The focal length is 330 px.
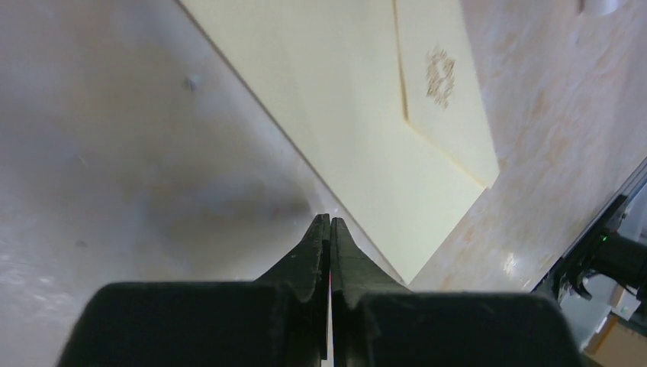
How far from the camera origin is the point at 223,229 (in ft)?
0.43

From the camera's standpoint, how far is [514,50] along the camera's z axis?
206mm

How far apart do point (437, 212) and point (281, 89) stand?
0.464 ft

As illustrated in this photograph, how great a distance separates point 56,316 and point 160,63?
3.49 inches

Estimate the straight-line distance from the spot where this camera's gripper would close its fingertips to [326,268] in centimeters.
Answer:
5.7

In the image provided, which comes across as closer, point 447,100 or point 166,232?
point 166,232

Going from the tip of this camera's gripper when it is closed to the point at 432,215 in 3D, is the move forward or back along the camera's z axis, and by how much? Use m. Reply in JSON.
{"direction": "forward", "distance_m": 0.068}

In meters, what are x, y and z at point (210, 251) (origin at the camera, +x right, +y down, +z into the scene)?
(-0.047, 0.027, 0.131)

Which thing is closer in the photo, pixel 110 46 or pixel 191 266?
pixel 110 46

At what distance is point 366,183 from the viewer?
0.17 m

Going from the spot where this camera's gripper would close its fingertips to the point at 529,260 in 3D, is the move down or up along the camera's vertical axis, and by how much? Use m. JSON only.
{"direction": "down", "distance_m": 0.067}

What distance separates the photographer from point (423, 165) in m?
0.19

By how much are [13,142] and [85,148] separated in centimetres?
1.5

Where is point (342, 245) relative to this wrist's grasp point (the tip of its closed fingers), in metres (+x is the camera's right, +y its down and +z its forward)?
(0.004, 0.000, -0.045)

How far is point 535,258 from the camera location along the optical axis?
381 millimetres

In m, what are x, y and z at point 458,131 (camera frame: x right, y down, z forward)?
(0.079, -0.032, 0.200)

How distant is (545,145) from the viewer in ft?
0.93

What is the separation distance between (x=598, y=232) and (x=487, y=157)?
37.9 cm

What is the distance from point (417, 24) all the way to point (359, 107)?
0.05 meters

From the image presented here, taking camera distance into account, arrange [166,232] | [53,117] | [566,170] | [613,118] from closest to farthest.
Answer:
[53,117] → [166,232] → [566,170] → [613,118]

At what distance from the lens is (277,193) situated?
14.0 centimetres

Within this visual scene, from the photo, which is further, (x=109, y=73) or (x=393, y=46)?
(x=393, y=46)

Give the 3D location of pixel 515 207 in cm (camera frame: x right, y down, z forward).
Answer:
(16.7, 2.1, 29.3)

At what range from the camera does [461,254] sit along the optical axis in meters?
0.26

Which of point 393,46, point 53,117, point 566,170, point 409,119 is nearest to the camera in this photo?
point 53,117

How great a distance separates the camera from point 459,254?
26.1 centimetres

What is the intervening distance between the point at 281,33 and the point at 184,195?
0.221 feet
